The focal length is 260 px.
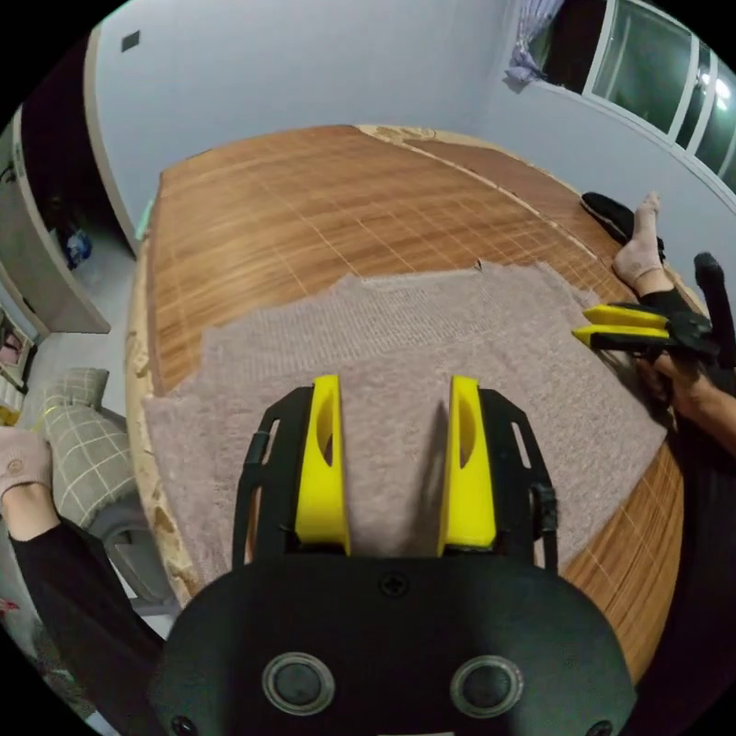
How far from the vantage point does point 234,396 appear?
8.10 inches

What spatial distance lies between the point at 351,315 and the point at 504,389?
17.0 cm

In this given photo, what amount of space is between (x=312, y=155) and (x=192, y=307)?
2.197ft

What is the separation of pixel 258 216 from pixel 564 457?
557 millimetres

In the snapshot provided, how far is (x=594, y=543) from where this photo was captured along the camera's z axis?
0.498ft

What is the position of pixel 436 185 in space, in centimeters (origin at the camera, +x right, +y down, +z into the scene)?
(15.6, -44.8, 53.2)

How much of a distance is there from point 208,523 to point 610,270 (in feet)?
2.77

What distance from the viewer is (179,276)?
0.31 m

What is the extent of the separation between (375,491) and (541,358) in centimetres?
22.6

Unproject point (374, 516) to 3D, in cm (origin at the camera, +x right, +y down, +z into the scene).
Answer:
(0.3, 10.2, 16.2)

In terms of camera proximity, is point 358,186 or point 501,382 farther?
point 358,186

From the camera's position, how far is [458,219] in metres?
0.43

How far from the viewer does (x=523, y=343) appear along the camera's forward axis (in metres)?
0.26

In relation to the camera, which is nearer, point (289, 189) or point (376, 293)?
point (376, 293)

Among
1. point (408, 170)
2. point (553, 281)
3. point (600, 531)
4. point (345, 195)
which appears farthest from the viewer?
point (408, 170)

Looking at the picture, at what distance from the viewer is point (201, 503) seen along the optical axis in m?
0.16

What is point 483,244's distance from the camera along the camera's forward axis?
393 mm

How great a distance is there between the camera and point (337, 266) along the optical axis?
32.5 cm

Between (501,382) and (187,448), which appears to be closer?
(187,448)

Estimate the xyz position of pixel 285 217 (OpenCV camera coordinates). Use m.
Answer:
(-0.145, -0.258, 0.397)

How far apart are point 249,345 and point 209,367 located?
44mm

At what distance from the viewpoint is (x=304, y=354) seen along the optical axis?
0.23m

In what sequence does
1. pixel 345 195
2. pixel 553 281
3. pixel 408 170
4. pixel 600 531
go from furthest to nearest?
pixel 408 170, pixel 345 195, pixel 553 281, pixel 600 531
